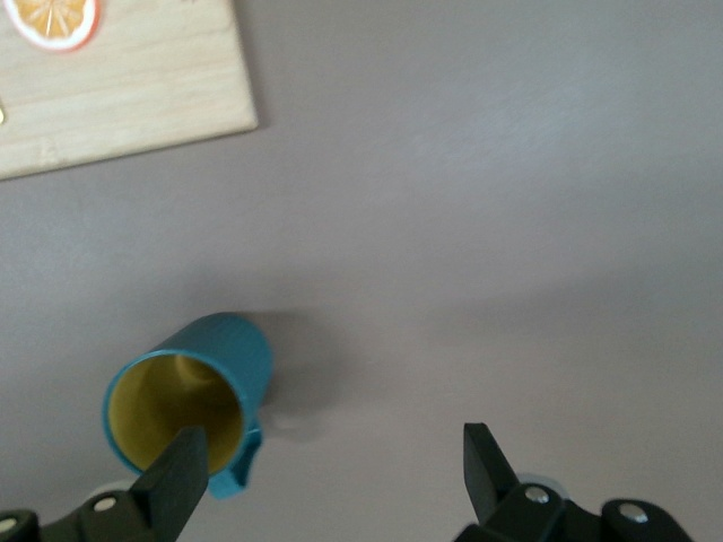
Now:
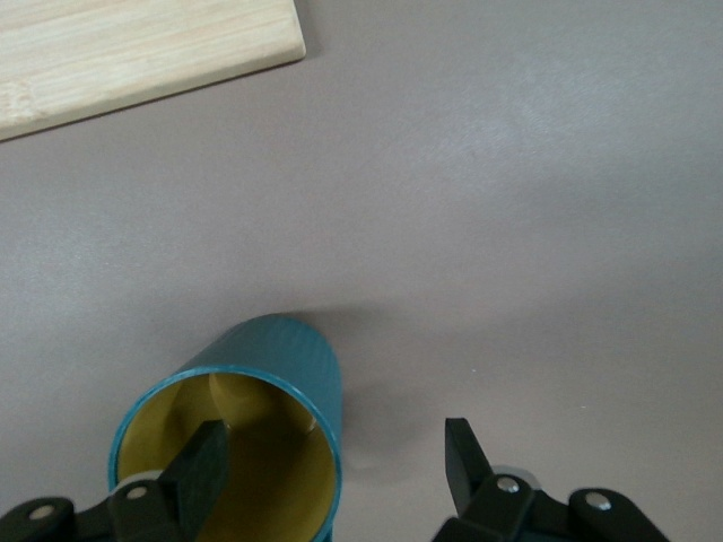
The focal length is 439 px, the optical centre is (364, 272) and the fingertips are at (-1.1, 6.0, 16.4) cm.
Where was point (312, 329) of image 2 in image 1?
[252, 326]
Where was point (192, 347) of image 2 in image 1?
[164, 332]
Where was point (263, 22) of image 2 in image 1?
[227, 105]
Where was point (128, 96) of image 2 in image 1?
[126, 151]
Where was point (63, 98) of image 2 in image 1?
[79, 151]
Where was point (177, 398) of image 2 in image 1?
[151, 368]
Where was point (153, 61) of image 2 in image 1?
[144, 129]
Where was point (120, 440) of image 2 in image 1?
[109, 396]
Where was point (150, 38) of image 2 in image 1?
[144, 113]
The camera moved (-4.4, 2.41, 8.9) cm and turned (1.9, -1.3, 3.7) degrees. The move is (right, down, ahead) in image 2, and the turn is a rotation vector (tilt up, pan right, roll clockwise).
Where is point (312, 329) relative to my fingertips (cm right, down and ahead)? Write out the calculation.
Match in image 1: (252, 326)
Lens distortion: small
Without the rotation = (252, 326) rotated by (-1.9, 1.3, -3.7) degrees = (266, 347)
Parallax in x = 266 − 312 = -46 px
Pixels from centre = 266 − 364 = -98 px
Depth = (focal length × move right − pixels from centre × move ahead) / parallax = (439 × (-4.4) − (-98) × 8.9) / (-46) = (-1931.6 − (-872.2)) / (-46) = -1059.4 / (-46) = 23.0 cm
Right of the camera = (x − centre x) × depth / focal length = (312 − 364) × 23.0 / 439 = -2.7 cm
Down from the camera = (y − centre y) × depth / focal length = (329 − 272) × 23.0 / 439 = 3.0 cm
Offset = (right, down, depth) − fingertips = (-2.7, 3.0, 23.0) − (-1.1, 6.0, 16.4) = (-1.6, -3.0, 6.6) cm
Would the fingertips close on that exact spot? no
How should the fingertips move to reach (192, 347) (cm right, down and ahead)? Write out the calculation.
Match in image 1: (164, 332)
Lens distortion: small
Without the rotation = (164, 332) rotated by (-1.9, 1.3, -3.7) degrees = (180, 359)
Parallax in x = 180 − 192 = -12 px
Pixels from centre = 180 − 364 = -184 px
Depth = (focal length × move right − pixels from centre × move ahead) / parallax = (439 × (-4.4) − (-184) × 8.9) / (-12) = (-1931.6 − (-1637.6)) / (-12) = -294 / (-12) = 24.5 cm
Right of the camera = (x − centre x) × depth / focal length = (192 − 364) × 24.5 / 439 = -9.6 cm
Down from the camera = (y − centre y) × depth / focal length = (347 − 272) × 24.5 / 439 = 4.2 cm
Offset = (right, down, depth) − fingertips = (-9.6, 4.2, 24.5) − (-1.1, 6.0, 16.4) = (-8.5, -1.8, 8.1) cm
Would the fingertips close on that exact spot? no
